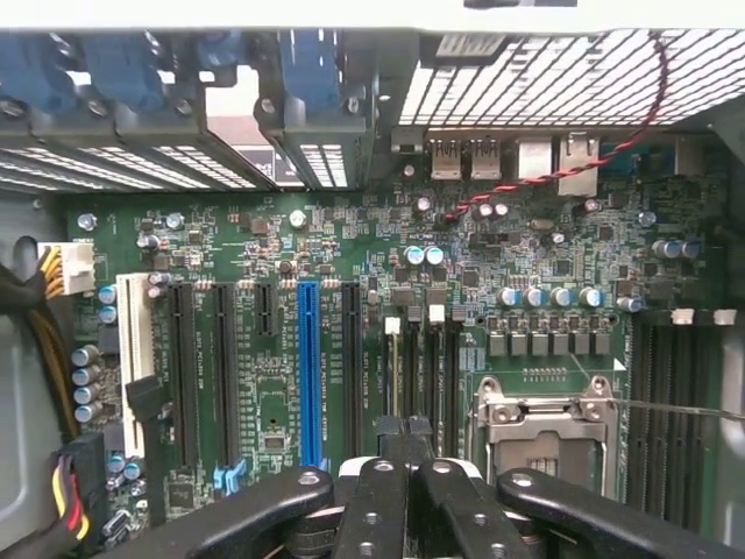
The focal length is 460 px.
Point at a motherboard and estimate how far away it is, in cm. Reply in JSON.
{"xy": [291, 317], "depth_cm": 22.4}
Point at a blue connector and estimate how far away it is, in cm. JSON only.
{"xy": [309, 296], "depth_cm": 21.6}
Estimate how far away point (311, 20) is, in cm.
6.9
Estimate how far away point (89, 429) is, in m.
0.225
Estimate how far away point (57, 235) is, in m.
0.217
